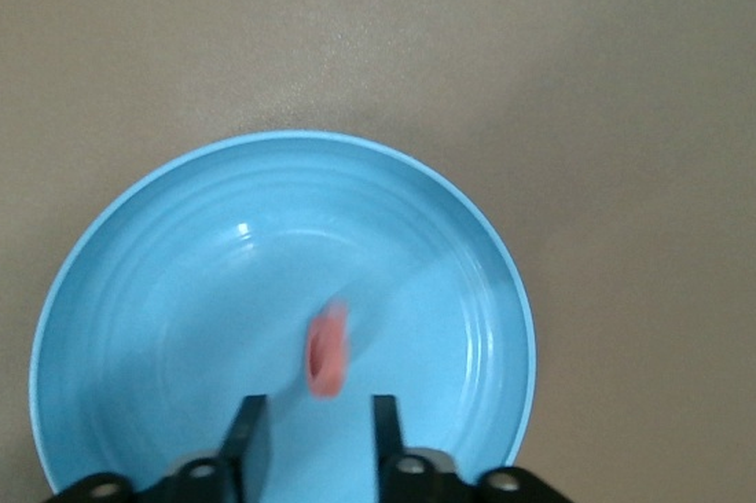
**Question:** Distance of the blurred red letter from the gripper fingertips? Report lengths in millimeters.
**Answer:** 66

